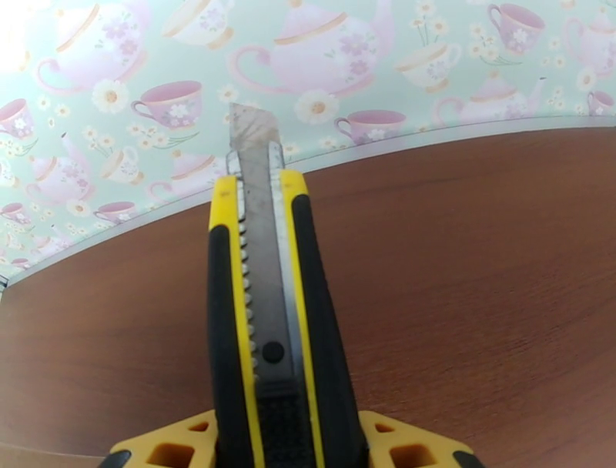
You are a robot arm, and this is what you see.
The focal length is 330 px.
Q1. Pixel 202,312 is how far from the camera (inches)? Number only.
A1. 10

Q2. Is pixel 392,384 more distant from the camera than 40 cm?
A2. No.

